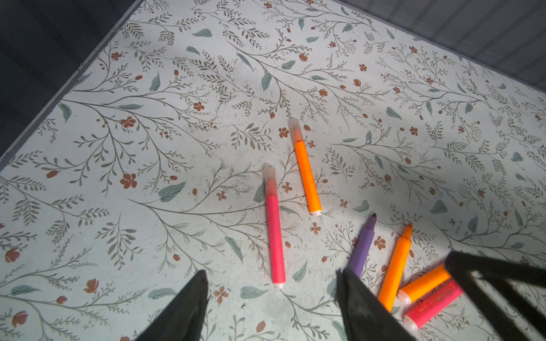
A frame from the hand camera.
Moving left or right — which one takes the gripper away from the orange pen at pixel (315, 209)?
left
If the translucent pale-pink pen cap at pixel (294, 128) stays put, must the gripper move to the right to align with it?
yep
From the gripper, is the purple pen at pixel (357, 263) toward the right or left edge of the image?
right
